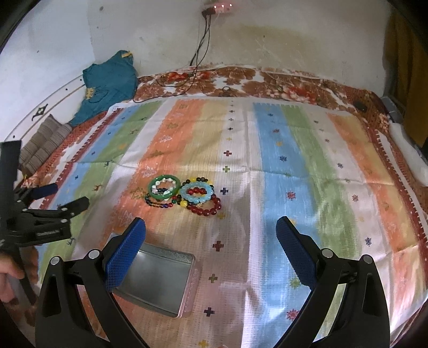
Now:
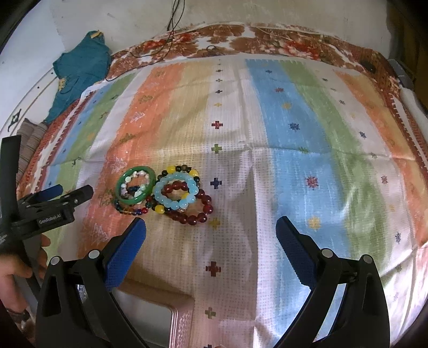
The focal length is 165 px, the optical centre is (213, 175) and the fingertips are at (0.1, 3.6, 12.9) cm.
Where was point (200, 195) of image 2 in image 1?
[212, 197]
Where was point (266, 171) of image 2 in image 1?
[258, 186]
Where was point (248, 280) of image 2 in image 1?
[242, 253]
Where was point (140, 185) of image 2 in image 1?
[167, 187]
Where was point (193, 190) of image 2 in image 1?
[209, 192]
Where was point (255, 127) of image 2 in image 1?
[254, 157]
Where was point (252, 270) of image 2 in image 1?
[245, 246]
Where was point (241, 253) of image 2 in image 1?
[238, 235]
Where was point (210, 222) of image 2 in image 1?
[218, 215]
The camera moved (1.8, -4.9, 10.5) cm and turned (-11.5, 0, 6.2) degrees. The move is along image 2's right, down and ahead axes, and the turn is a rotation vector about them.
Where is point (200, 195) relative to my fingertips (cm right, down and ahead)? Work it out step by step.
In image 1: (212, 197)
Lens distortion: small
Corrected for the turn = (212, 197) rotated by (11.5, 0, -6.2) degrees = (213, 164)
Parallax in y = 164 - 195 = -31 px
Pixels from centre = 164 - 175 = -11 px
Depth = (focal length * move down - pixels from centre * move ahead) / parallax = (165 * (-4.9) - (-11) * 10.5) / (-31) = (-808.5 - (-115.5)) / (-31) = -693 / (-31) = 22.4 cm
Right of the camera = (x - centre x) * depth / focal length = (200 - 213) * 22.4 / 165 = -1.8 cm
Down from the camera = (y - centre y) * depth / focal length = (195 - 175) * 22.4 / 165 = 2.7 cm
Offset = (right, down, depth) - fingertips = (-1.8, 2.7, 22.4) - (0.1, 3.6, 12.9) = (-1.9, -0.9, 9.5) cm
Would closing now pinch that exact spot? no
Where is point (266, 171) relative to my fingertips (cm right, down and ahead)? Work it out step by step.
In image 1: (258, 186)
Lens distortion: small
Corrected for the turn = (258, 186) rotated by (11.5, 0, -6.2) degrees = (258, 148)
Parallax in y = 148 - 171 = -23 px
Pixels from centre = 148 - 175 = -27 px
Depth = (focal length * move down - pixels from centre * move ahead) / parallax = (165 * (-4.9) - (-27) * 10.5) / (-23) = (-808.5 - (-283.5)) / (-23) = -525 / (-23) = 22.8 cm
Right of the camera ~ 7.5 cm
Down from the camera ~ -0.5 cm
Offset = (right, down, depth) - fingertips = (7.5, -0.5, 22.8) - (0.1, 3.6, 12.9) = (7.4, -4.1, 9.9) cm
Would closing now pinch that exact spot? no
